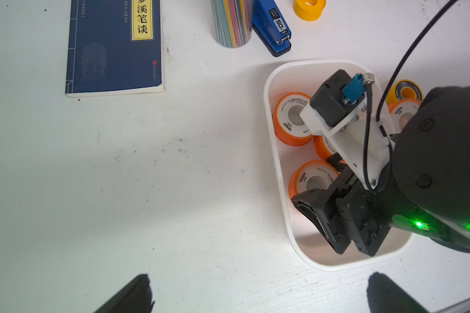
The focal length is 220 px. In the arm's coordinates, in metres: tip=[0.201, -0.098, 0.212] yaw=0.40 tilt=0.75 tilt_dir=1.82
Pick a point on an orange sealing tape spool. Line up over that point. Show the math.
Orange sealing tape spool: pixel (292, 132)
Spot straight below the gripper: (245, 246)
Offset right in the image ≈ 0.062 m
Offset up in the image ≈ 0.143 m
Image right, in the arm's axes = (cos(yaw), sin(yaw)) = (cos(0.40), sin(0.40)) = (0.921, 0.389)
Image up, in the arm's axes = (-sin(yaw), cos(yaw)) = (-0.389, 0.921)
Move = offset right × image right + offset up × image up = 0.062 × (0.921, 0.389) + 0.143 × (-0.389, 0.921) = (0.001, 0.156) m
Goal = tip + move = (0.201, -0.098) + (0.001, 0.156) = (0.202, 0.058) m
Length of the move = √(0.001² + 0.156²) = 0.156 m
Lined up before moving (within 0.02 m)? 0.156 ≥ 0.02, so no
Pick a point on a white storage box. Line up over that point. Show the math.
White storage box: pixel (299, 77)
Spot straight below the gripper: (245, 246)
Offset right in the image ≈ 0.067 m
Offset up in the image ≈ 0.214 m
Image right, in the arm's axes = (cos(yaw), sin(yaw)) = (cos(0.40), sin(0.40)) = (0.921, 0.389)
Image up, in the arm's axes = (-sin(yaw), cos(yaw)) = (-0.389, 0.921)
Move = offset right × image right + offset up × image up = 0.067 × (0.921, 0.389) + 0.214 × (-0.389, 0.921) = (-0.022, 0.223) m
Goal = tip + move = (0.201, -0.098) + (-0.022, 0.223) = (0.179, 0.125) m
Length of the move = √((-0.022)² + 0.223²) = 0.224 m
Lined up before moving (within 0.02 m)? 0.224 ≥ 0.02, so no
